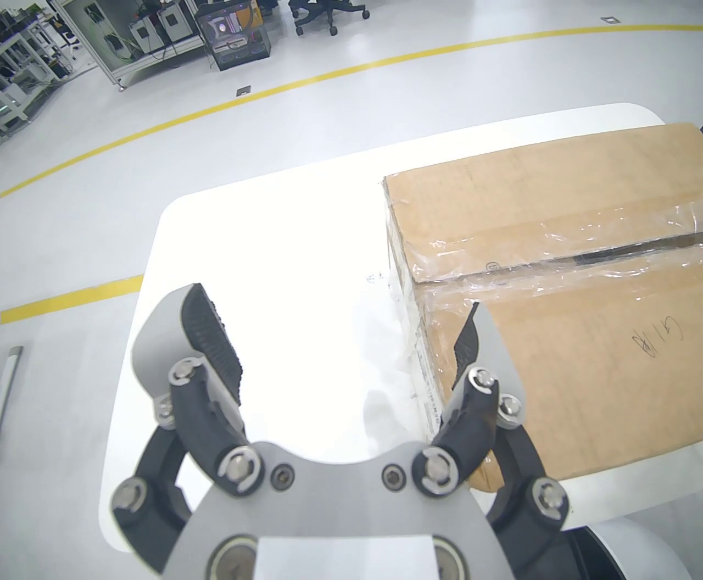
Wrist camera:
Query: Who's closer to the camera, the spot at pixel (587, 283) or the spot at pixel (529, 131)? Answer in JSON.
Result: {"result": "spot at pixel (587, 283)"}
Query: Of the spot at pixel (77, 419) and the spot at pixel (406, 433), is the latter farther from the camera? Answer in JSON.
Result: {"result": false}
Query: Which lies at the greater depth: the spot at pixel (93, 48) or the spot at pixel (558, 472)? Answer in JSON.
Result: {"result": "spot at pixel (93, 48)"}
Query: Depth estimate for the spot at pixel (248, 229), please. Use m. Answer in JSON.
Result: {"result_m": 0.469}
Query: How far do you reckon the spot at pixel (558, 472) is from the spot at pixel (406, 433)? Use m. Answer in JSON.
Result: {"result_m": 0.180}
